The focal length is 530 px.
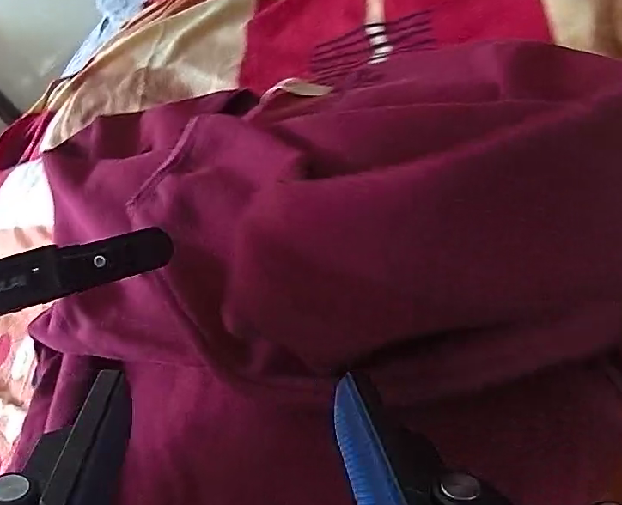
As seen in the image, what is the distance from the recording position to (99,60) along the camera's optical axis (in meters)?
0.50

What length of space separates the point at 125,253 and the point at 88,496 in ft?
0.48

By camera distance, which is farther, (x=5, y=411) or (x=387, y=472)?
(x=5, y=411)

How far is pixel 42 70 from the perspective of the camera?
161.3 centimetres

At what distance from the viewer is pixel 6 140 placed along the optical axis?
64.9 centimetres

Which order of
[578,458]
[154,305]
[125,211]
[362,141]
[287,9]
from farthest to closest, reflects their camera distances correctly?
[287,9] → [125,211] → [154,305] → [362,141] → [578,458]

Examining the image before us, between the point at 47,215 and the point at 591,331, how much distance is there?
0.41 metres

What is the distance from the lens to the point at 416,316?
175mm

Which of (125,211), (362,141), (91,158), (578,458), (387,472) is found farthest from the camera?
(91,158)

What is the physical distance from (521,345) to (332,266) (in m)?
0.07

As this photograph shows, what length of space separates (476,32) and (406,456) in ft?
1.00

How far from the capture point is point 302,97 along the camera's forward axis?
30.3cm

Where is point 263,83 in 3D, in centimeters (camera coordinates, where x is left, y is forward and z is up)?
(3.7, 42.3, 14.0)

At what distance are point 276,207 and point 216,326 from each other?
6.7 cm

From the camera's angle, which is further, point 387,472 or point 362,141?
point 362,141

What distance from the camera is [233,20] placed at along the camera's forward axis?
0.46 metres

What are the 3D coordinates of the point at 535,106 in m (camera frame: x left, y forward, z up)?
(-0.090, 0.189, 0.056)

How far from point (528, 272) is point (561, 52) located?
124 mm

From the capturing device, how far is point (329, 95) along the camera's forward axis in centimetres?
28.0

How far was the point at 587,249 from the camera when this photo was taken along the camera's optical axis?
0.16m

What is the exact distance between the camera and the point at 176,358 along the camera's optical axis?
254 mm

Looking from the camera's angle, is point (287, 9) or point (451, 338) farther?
point (287, 9)

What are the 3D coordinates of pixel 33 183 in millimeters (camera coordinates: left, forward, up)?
(252, 437, 65)
